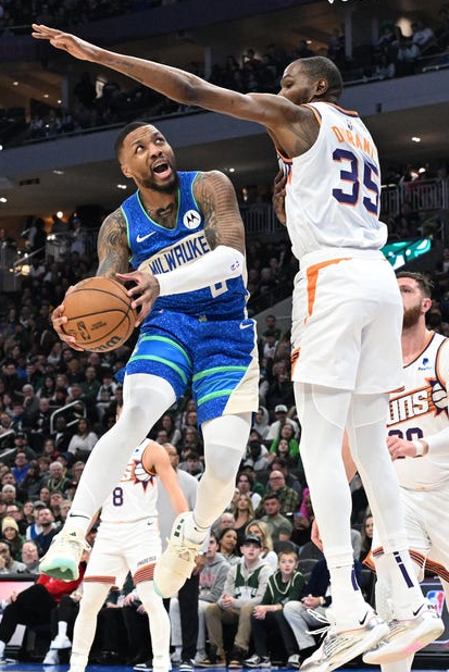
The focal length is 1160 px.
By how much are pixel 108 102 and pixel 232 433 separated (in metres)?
25.0

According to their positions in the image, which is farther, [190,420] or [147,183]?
[190,420]

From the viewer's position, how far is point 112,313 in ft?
17.9

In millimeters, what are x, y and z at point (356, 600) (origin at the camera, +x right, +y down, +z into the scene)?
(563, 1134, 4944)

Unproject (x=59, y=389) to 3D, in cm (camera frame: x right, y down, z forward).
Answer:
(-299, 98, 2096)

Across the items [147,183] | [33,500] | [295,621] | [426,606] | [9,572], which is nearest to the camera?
[426,606]

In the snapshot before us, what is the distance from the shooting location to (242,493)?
13.5 metres

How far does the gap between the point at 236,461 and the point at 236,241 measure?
118 centimetres

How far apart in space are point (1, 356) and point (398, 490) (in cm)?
2114

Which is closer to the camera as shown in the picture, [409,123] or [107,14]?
[409,123]

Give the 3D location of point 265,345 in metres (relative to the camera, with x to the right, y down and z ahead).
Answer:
(0.72, 0.16, 20.14)

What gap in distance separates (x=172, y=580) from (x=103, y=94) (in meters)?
26.2

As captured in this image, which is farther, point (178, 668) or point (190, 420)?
point (190, 420)

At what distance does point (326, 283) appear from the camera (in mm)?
5090

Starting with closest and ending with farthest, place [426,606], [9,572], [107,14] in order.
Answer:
1. [426,606]
2. [9,572]
3. [107,14]

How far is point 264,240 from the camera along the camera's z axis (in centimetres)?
2728

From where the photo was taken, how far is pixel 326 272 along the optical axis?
5094mm

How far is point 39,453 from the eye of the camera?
1992 centimetres

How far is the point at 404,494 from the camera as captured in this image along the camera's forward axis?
6.67m

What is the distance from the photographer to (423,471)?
6.63 metres

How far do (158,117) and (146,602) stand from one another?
2007 centimetres

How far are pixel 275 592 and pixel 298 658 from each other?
2.31ft

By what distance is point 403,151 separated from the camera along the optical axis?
93.5ft
